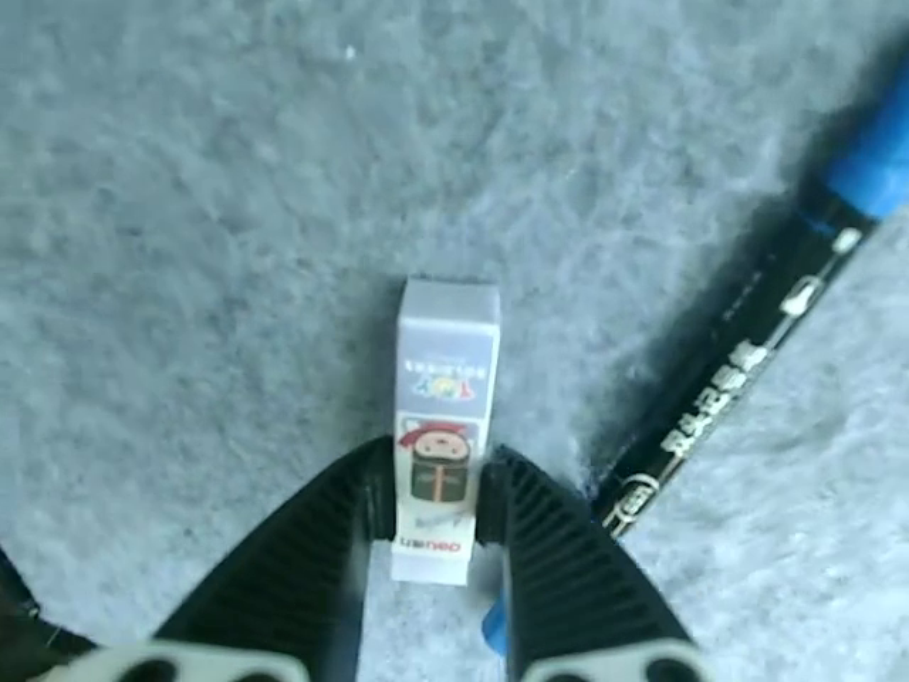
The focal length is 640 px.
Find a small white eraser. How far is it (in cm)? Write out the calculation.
Location: (448, 363)
Edge pixels: (393, 427), (488, 436)
Size in pixels = √((488 - 393)² + (436 - 427)²) = 95 px
Physical size ≈ 1.6 cm
Depth = focal length · physical size / size in pixels = 640 · 1.6 / 95 = 10.8 cm
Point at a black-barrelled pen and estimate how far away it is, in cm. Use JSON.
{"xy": [725, 391], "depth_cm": 10.6}
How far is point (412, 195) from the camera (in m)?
0.098
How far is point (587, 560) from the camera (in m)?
0.095
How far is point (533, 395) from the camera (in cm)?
11.6
